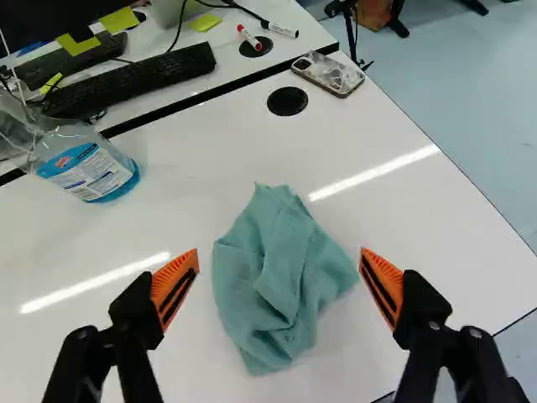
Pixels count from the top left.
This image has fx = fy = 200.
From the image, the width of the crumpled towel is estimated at 18.3 centimetres.
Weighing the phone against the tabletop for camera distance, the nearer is the tabletop.
